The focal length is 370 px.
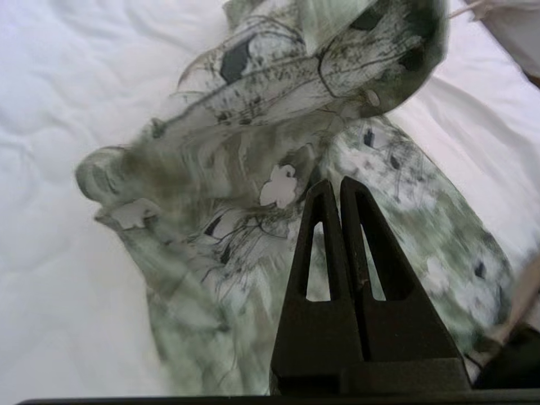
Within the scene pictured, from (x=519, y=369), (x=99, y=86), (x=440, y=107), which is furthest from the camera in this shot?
(x=440, y=107)

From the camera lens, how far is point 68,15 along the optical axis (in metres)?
0.455

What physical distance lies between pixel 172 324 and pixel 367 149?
0.292 m

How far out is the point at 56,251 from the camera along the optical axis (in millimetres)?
356

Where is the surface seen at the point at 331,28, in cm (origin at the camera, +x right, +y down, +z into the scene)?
(2.5, -6.9, 14.4)

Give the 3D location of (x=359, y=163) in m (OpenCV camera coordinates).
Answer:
(0.109, -0.047, 0.436)

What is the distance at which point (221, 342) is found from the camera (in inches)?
13.61

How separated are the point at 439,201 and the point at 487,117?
164 millimetres

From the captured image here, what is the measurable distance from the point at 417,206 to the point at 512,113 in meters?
0.232

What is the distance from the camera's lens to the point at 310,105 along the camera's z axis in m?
0.194

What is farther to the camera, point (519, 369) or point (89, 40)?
point (89, 40)

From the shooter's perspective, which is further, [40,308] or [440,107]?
[440,107]

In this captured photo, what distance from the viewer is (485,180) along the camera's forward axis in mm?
461

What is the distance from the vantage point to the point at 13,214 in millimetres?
365

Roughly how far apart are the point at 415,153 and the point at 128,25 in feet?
1.260

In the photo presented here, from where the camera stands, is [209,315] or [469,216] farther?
[469,216]

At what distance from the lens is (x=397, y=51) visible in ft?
0.616

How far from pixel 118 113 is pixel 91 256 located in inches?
6.20

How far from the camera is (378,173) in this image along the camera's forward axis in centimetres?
43.6

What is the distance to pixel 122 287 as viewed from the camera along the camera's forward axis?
35.2cm

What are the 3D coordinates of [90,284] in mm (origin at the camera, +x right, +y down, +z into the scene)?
(-162, 75, 349)

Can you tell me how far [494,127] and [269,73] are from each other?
0.462 metres

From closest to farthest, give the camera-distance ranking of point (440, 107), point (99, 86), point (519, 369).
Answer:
point (519, 369)
point (99, 86)
point (440, 107)
